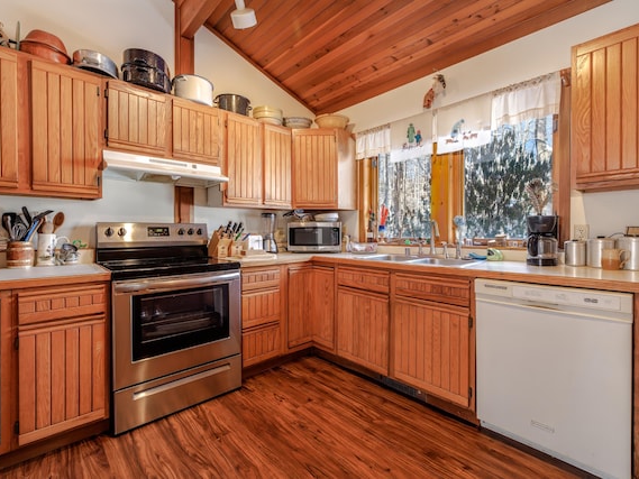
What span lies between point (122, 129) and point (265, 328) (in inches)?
72.0

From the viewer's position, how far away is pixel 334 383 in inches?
97.4

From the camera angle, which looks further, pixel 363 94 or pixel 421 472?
pixel 363 94

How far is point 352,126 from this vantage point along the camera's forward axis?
11.7 ft

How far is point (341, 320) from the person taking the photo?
106 inches

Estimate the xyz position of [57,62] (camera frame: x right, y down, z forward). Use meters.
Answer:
(-1.66, -1.13, 2.05)

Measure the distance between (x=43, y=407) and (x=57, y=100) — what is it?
5.92ft

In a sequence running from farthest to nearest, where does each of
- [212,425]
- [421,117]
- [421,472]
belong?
[421,117] > [212,425] > [421,472]

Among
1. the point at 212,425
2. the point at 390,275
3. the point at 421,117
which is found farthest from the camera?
the point at 421,117

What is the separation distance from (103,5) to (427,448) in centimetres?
383

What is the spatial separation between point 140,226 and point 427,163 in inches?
100

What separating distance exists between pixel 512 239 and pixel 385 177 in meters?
1.40

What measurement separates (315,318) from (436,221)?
1.42 meters

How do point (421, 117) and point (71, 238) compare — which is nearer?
point (71, 238)

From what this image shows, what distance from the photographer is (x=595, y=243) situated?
183 centimetres

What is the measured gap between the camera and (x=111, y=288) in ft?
6.17

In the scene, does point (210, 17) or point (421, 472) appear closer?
point (421, 472)

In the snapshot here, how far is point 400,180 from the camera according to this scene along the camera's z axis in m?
3.21

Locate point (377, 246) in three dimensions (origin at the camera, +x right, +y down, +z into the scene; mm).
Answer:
(613, 70, 3297)

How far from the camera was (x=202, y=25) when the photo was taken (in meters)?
3.00

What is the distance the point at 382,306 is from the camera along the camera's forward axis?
2.37m

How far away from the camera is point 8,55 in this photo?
187 cm

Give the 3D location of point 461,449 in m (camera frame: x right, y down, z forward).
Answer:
(0.77, 1.13, 1.70)
